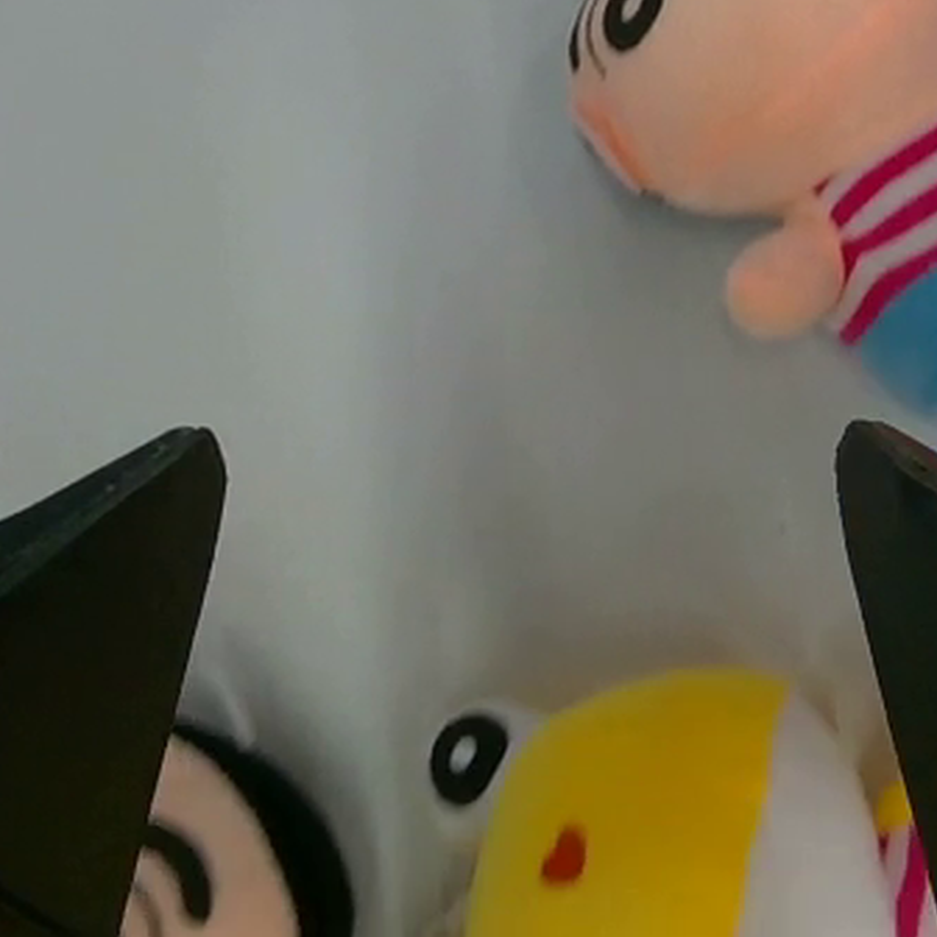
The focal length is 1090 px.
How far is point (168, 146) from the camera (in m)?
0.379
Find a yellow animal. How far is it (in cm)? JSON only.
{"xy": [676, 829], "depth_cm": 21.6}
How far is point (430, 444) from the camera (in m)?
0.328
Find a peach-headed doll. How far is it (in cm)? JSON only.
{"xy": [798, 54], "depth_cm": 24.4}
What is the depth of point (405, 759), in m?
0.305
